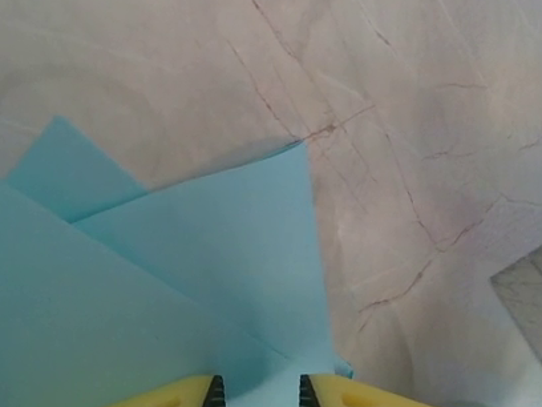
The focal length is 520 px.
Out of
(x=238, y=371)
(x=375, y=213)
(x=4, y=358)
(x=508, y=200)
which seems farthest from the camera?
(x=508, y=200)

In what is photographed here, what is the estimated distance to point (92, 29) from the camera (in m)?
0.068

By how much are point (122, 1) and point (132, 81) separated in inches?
0.42

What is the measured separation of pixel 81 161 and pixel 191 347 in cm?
3.7

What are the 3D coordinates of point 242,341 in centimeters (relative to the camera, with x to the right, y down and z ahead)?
(-0.5, 2.5, 9.6)

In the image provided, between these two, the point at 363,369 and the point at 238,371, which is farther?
the point at 363,369

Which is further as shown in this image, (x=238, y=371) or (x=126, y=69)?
(x=238, y=371)

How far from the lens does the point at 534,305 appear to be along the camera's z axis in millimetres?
96

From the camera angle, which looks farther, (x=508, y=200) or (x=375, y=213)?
(x=508, y=200)

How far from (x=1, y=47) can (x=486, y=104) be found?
4.89 inches

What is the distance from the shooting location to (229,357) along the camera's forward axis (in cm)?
9.5

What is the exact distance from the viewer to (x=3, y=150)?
63mm

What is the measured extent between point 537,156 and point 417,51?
8.0cm

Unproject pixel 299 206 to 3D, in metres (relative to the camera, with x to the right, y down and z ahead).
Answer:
(0.005, 0.001, 0.101)

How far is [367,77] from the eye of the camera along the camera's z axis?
10.8 centimetres

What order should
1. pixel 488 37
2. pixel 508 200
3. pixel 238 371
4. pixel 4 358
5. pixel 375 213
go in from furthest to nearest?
pixel 508 200 → pixel 488 37 → pixel 375 213 → pixel 238 371 → pixel 4 358

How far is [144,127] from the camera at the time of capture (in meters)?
0.076

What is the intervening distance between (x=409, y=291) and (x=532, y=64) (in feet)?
0.268

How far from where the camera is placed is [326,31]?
0.098 m

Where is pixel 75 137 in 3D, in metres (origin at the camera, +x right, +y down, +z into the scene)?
(-0.026, -0.009, 0.069)

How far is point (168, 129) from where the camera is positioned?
0.258 feet

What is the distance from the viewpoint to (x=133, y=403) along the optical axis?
76mm
